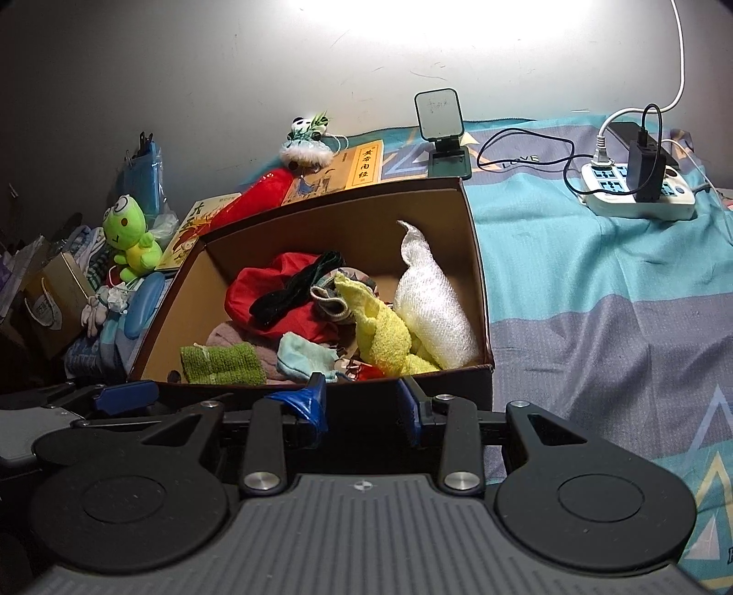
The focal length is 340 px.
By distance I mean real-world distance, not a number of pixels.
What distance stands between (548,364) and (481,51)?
1.713 feet

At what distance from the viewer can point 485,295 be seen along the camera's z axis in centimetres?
20.6

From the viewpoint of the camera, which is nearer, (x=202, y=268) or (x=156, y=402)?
(x=156, y=402)

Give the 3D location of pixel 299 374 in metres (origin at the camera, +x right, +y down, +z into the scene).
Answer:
(-0.042, 0.050, 0.215)

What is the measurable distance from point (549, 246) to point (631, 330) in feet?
0.448

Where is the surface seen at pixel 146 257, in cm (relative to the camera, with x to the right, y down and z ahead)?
(-46.0, -8.6, 61.2)

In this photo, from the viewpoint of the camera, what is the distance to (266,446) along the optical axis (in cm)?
6.8

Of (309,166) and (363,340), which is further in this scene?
(309,166)

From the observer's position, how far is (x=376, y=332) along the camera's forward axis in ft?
0.915

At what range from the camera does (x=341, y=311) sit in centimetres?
31.6

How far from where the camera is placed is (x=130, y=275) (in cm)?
64.1

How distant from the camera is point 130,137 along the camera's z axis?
0.665 m

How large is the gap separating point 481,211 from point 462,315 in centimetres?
19.2

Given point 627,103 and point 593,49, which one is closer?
point 593,49

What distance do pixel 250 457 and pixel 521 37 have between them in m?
0.661

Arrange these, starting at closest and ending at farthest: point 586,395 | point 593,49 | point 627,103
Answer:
point 586,395 < point 593,49 < point 627,103

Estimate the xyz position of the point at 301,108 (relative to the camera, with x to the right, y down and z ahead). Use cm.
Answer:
(-12.5, -37.9, 59.8)

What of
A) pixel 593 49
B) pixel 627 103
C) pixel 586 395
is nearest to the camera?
pixel 586 395

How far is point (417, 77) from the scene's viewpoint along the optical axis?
0.517 metres

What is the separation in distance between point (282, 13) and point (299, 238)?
45.0 cm

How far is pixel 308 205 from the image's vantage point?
360 millimetres

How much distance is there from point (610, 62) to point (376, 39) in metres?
0.438

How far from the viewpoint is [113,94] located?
1.844ft
